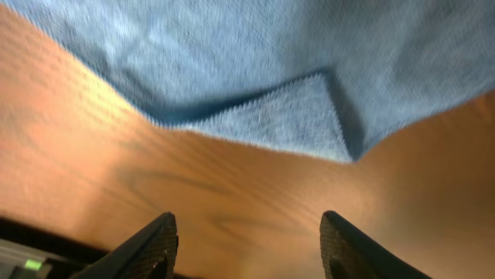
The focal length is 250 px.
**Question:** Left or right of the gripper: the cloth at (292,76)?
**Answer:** From what I can see, right.

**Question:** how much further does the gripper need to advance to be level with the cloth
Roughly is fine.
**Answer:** 8 centimeters ahead.

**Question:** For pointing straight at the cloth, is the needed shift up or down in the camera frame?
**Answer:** Shift up.

